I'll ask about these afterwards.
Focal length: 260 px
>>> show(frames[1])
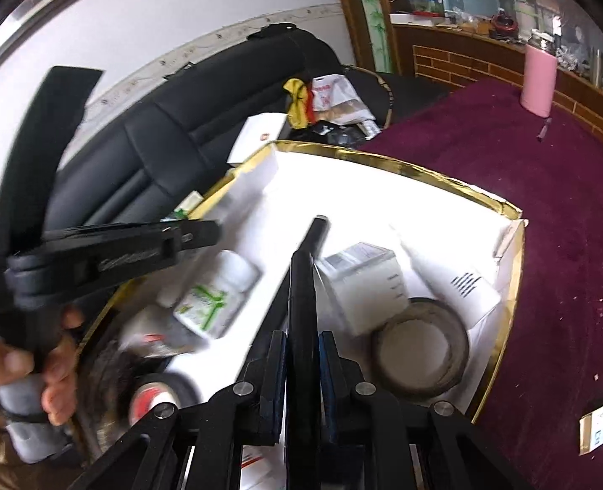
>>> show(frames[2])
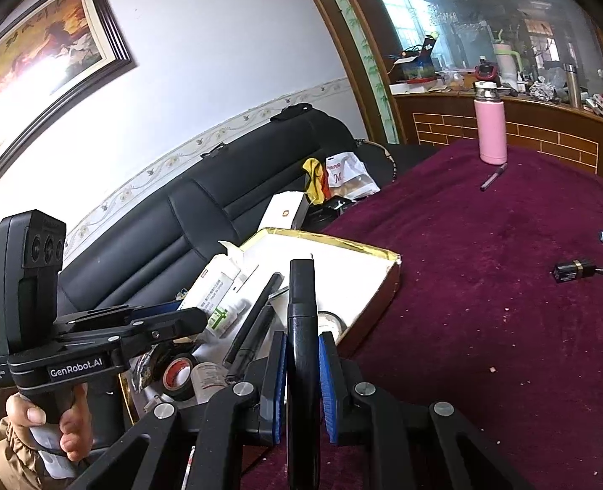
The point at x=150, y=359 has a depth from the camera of 25.2 cm.
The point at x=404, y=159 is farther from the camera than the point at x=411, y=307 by 89.4 cm.
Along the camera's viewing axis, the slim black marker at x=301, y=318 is 11.7 cm out.
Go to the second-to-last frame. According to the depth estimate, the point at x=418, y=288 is 14.9 cm from the camera.
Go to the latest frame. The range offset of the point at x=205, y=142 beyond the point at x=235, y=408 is 115.9 cm.
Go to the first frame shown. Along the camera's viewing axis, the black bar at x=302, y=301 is 12.5 cm out.
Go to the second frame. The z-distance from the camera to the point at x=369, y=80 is 136.7 cm.
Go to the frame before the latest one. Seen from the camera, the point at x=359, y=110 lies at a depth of 92.0 cm.
